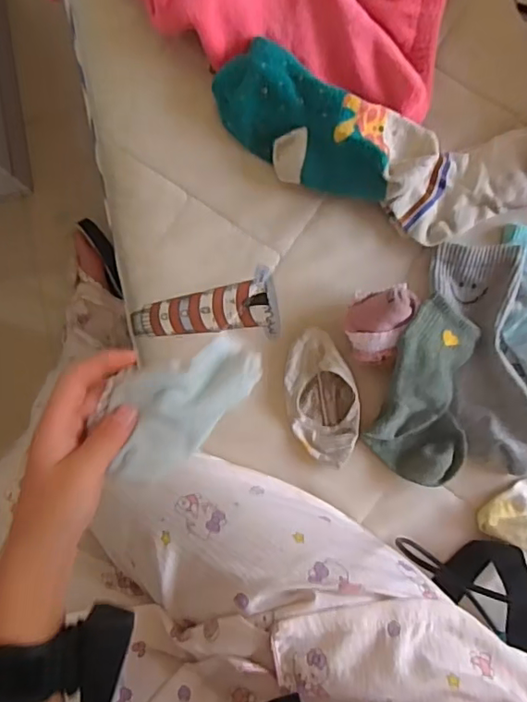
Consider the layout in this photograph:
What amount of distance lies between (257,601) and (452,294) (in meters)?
0.319

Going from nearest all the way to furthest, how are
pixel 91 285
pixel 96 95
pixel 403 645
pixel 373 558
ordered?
pixel 403 645, pixel 373 558, pixel 96 95, pixel 91 285

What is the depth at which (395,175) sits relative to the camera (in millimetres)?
500

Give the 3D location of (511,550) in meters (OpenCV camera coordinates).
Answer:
(0.221, 0.184, 0.502)

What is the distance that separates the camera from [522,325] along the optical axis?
0.533 m

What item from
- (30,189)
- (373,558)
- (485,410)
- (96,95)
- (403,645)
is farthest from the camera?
(30,189)

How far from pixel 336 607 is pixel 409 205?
35.3 cm

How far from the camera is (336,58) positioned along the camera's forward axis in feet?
1.744

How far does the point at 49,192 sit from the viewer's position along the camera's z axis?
99.2cm

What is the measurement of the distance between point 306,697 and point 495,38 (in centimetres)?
58.3

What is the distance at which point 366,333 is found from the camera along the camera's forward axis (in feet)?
1.642

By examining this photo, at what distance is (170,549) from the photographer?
0.428 m

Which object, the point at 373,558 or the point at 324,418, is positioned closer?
the point at 373,558

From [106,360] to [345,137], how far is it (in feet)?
0.963

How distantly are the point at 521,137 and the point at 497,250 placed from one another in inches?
3.89

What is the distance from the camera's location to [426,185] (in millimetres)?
534

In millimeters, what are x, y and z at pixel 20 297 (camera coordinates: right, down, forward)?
(-572, -116, 1281)

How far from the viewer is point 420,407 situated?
0.514 m

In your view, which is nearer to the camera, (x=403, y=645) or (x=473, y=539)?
(x=403, y=645)

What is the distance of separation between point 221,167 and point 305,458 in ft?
0.951

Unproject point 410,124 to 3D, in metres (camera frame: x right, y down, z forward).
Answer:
(0.123, -0.188, 0.515)

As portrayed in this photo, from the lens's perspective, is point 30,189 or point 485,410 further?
point 30,189

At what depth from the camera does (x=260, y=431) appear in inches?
21.25
